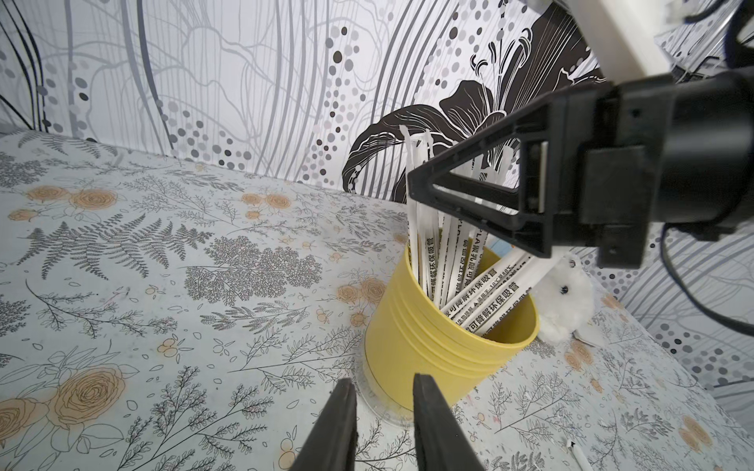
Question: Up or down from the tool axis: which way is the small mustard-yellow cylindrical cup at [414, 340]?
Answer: down

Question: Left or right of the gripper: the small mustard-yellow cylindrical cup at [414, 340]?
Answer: right

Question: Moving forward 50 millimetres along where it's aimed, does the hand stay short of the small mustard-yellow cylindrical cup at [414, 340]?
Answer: yes

